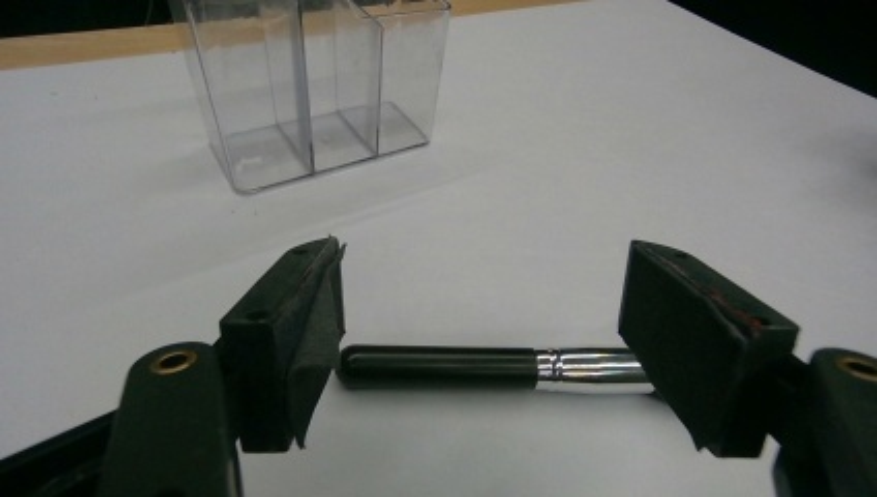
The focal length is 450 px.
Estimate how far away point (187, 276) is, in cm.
20.3
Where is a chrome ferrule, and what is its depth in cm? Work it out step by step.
Location: (573, 369)
Edges: (594, 348), (594, 392)
Size in the image = 392 - 348 = 44 px
True size ≈ 1.7 cm
Distance from the camera = focal length · true size / size in the image = 450 · 1.7 / 44 = 17.4 cm
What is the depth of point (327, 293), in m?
0.090
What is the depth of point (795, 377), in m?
0.066
